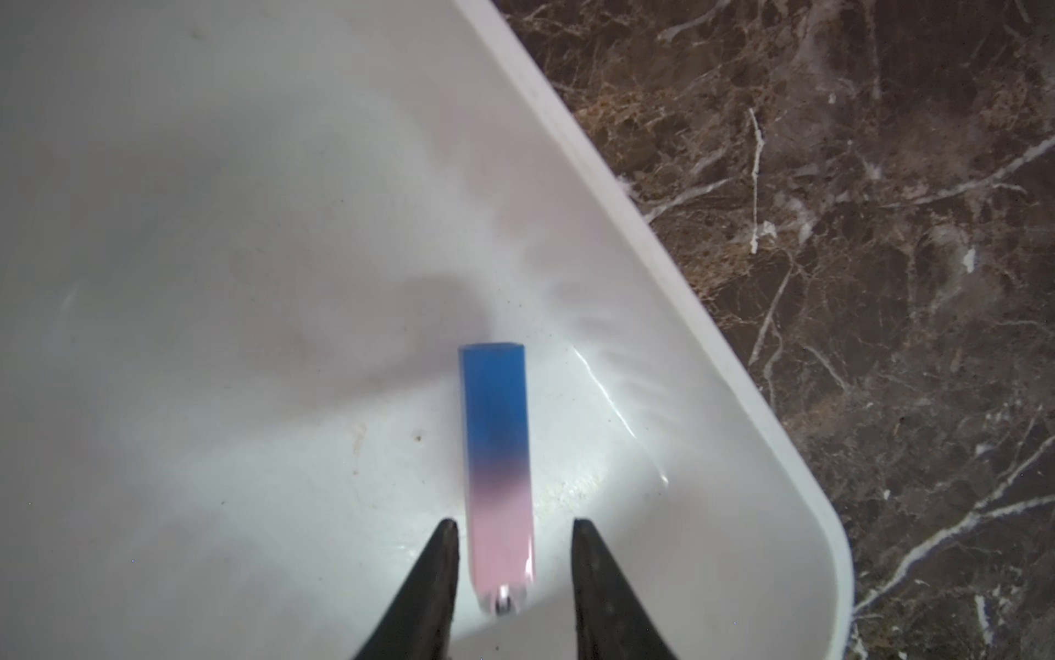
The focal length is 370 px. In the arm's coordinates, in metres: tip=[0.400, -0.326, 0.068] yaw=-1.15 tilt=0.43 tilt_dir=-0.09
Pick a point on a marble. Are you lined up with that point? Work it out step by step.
Marble: pixel (826, 143)
Where the gripper would land: (504, 503)
Error right in the picture ~ 0.150 m
Error up in the picture ~ 0.119 m
Picture right, in the arm's axes = (cos(yaw), sin(yaw)) = (cos(-1.15), sin(-1.15)) = (0.408, -0.913)
Picture up, in the arm's axes = (-sin(yaw), cos(yaw)) = (0.913, 0.408)
Move = error right * picture right + error up * picture up = 0.150 * (0.408, -0.913) + 0.119 * (0.913, 0.408) = (0.170, -0.088) m
New position = tip + move = (0.400, -0.326) + (0.170, -0.088) = (0.570, -0.414) m
Distance to move = sqrt(0.170**2 + (-0.088)**2) = 0.191 m
Lined up (within 0.02 m)? 0.191 >= 0.02, so no
